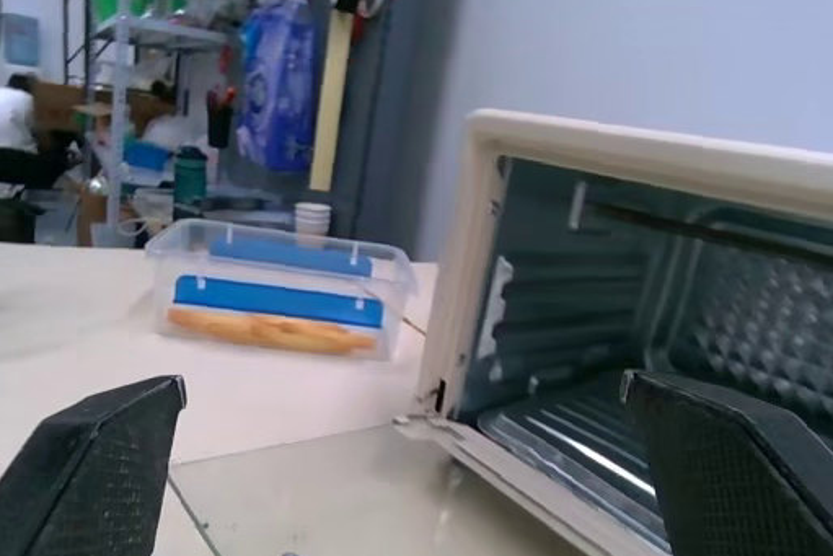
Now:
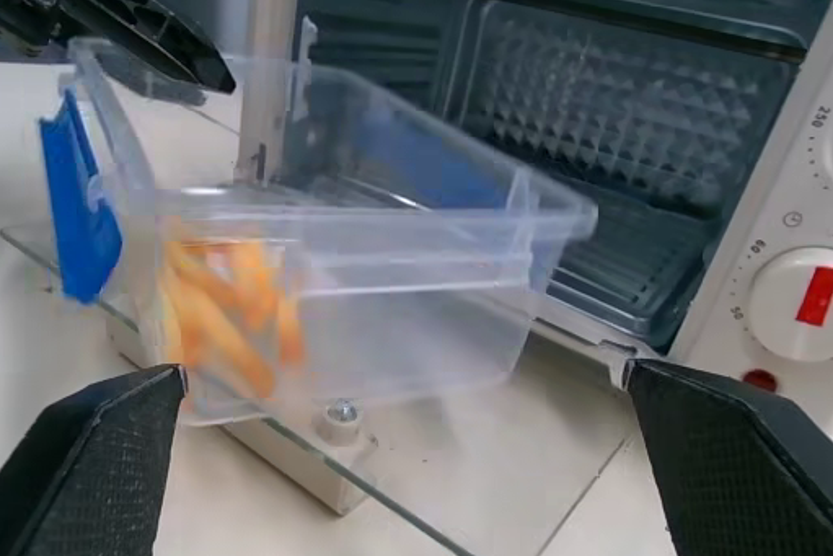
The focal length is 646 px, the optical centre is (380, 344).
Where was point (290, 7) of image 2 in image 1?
[487, 246]
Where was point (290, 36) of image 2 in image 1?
[484, 273]
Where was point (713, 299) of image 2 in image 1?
out of view
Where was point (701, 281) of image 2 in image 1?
out of view
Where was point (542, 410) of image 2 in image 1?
out of view
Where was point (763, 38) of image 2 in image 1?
out of view
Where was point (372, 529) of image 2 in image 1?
out of view
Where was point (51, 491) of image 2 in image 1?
on the gripper
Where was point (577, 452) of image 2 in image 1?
out of view
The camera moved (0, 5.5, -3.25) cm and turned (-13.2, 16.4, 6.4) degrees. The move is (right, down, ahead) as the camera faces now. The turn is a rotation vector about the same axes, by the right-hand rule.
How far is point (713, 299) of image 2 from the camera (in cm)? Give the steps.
Match in image 1: out of view, so can't triangulate
Estimated depth ≈ 26.0 cm
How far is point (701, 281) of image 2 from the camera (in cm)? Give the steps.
Match in image 1: out of view, so can't triangulate
Estimated depth ≈ 26.8 cm
